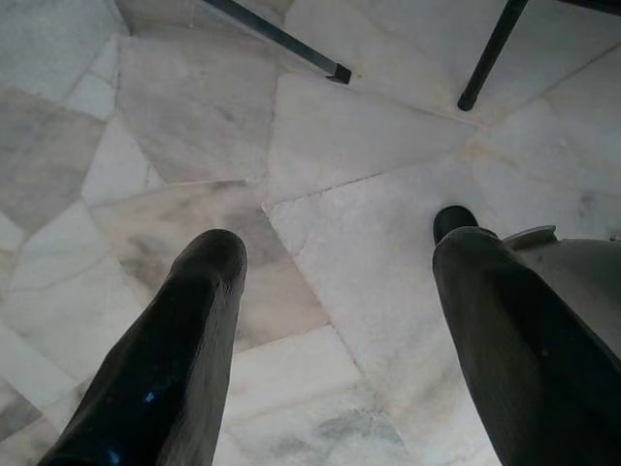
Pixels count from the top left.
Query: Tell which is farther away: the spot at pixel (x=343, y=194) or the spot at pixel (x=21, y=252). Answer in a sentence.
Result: Comparing the spot at pixel (x=21, y=252) and the spot at pixel (x=343, y=194), the more distant object is the spot at pixel (x=21, y=252).
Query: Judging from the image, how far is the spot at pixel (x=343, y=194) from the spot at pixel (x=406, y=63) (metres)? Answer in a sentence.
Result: The spot at pixel (x=406, y=63) lies at a distance from the spot at pixel (x=343, y=194) of about 0.217 m.
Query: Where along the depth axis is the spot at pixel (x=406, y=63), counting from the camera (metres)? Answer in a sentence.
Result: The camera is separated from the spot at pixel (x=406, y=63) by 0.577 m.
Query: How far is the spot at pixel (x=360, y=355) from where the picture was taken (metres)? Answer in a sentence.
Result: Measured from the camera, the spot at pixel (x=360, y=355) is 0.618 m away.
